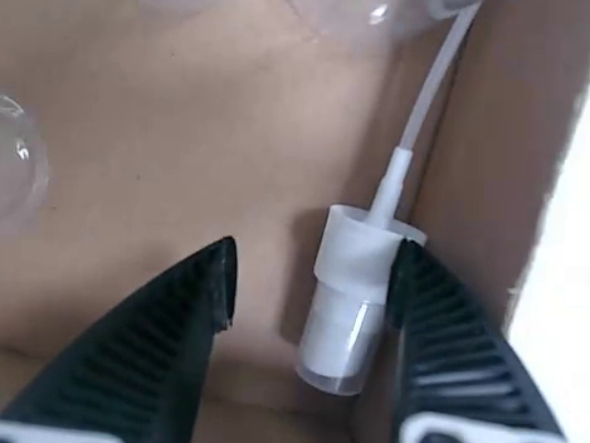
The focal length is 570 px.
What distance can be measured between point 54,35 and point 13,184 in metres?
0.042

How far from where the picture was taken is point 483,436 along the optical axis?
0.268ft

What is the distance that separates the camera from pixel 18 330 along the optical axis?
166mm

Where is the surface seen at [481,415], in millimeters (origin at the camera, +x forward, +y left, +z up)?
(88, -28, -29)

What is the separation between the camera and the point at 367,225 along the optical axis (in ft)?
0.507

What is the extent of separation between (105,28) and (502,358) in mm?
128

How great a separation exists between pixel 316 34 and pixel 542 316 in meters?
0.102

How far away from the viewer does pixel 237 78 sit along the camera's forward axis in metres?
0.159

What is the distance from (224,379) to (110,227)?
5.9cm

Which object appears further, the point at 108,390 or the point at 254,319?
the point at 254,319

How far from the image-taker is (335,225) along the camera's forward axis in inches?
6.24

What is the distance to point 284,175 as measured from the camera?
166 mm

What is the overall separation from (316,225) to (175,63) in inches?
2.45

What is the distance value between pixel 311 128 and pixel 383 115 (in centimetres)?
2.1

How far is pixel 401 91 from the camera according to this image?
0.541 feet

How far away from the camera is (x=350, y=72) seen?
0.162 metres

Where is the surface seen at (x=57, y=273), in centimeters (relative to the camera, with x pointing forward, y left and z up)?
(16.4, 6.9, -1.5)

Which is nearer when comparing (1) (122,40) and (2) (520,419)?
(2) (520,419)

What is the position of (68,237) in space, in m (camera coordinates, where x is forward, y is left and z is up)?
(0.163, 0.066, -0.005)

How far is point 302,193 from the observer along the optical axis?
16.8 cm

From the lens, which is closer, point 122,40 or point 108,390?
point 108,390
